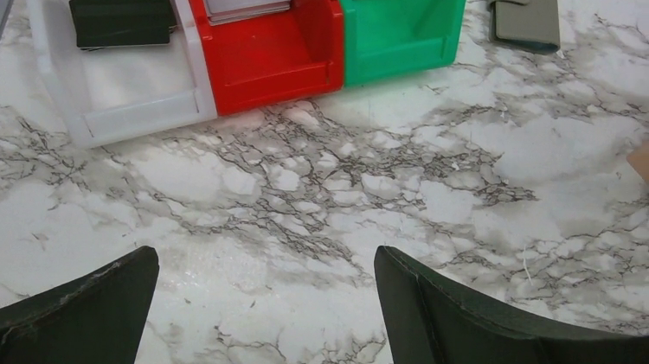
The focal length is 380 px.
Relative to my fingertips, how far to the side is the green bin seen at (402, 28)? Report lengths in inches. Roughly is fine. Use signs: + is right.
+5

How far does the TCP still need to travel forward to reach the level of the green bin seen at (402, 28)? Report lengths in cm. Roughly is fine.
33

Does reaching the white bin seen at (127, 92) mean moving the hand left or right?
left

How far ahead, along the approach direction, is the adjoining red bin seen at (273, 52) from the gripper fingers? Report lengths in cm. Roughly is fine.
29

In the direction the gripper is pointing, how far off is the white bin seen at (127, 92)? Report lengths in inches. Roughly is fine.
9

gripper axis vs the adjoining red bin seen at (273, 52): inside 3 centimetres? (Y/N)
N

